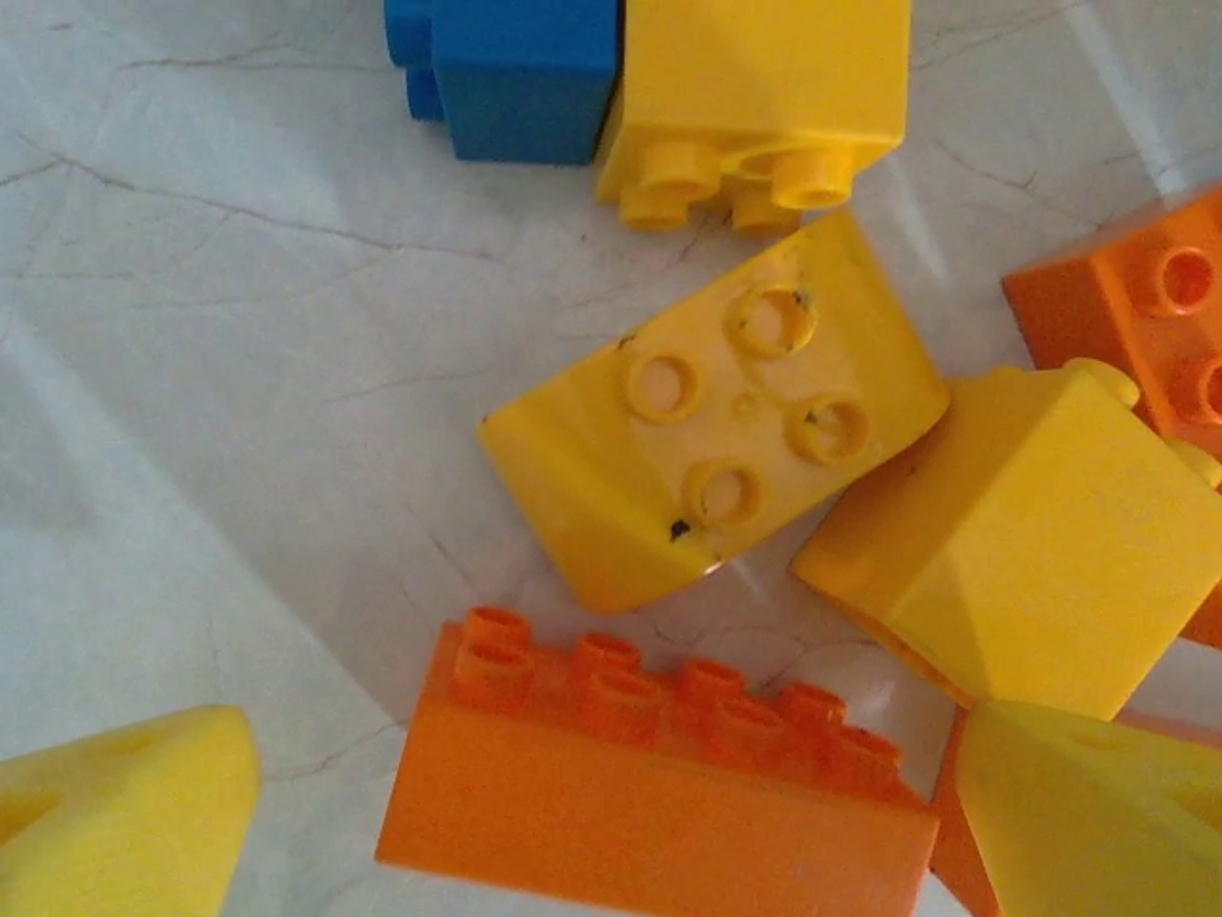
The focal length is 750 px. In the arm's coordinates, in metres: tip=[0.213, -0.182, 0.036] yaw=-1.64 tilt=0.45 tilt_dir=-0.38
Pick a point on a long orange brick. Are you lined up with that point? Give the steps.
Long orange brick: at (650, 805)
Spot straight below the gripper: (606, 744)
Gap right in the image ≈ 0.003 m
Gap up in the image ≈ -0.004 m
Image right, in the arm's axes = (cos(yaw), sin(yaw)) = (cos(-1.64), sin(-1.64)) = (-0.069, -0.998)
Image up, in the arm's axes = (-sin(yaw), cos(yaw)) = (0.998, -0.069)
Move = gap right × image right + gap up × image up = 0.003 × (-0.069, -0.998) + (-0.004) × (0.998, -0.069) = (-0.004, -0.003) m
Target = tip + move = (0.213, -0.182) + (-0.004, -0.003) = (0.209, -0.185) m
Length of the move = √((-0.004)² + (-0.003)²) = 0.005 m
Lined up (within 0.02 m)? 0.005 < 0.02, so yes
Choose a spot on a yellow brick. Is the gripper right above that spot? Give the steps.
Yellow brick: at (716, 440)
Spot straight below the gripper: (606, 744)
Gap right in the image ≈ 0.014 m
Gap up in the image ≈ 0.038 m
Image right, in the arm's axes = (cos(yaw), sin(yaw)) = (cos(-1.64), sin(-1.64)) = (-0.069, -0.998)
Image up, in the arm's axes = (-sin(yaw), cos(yaw)) = (0.998, -0.069)
Move = gap right × image right + gap up × image up = 0.014 × (-0.069, -0.998) + 0.038 × (0.998, -0.069) = (0.037, -0.017) m
Target = tip + move = (0.213, -0.182) + (0.037, -0.017) = (0.250, -0.199) m
Length of the move = √(0.037² + (-0.017)²) = 0.041 m
Lined up (within 0.02 m)? 0.041 ≥ 0.02, so no
